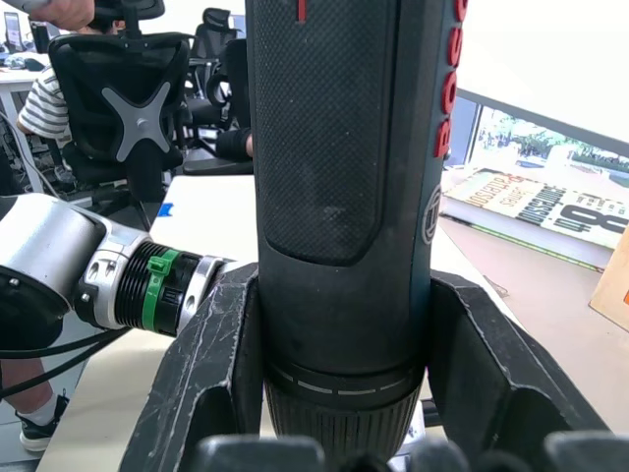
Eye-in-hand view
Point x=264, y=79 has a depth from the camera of 0.063 meters.
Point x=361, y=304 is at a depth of 0.069 meters.
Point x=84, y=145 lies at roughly 1.267 meters from the camera.
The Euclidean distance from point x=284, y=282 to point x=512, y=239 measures 0.504 meters.
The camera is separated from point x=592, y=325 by 0.371 meters.
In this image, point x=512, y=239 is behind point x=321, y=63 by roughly 0.448 meters.
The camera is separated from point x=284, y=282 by 0.072 meters.
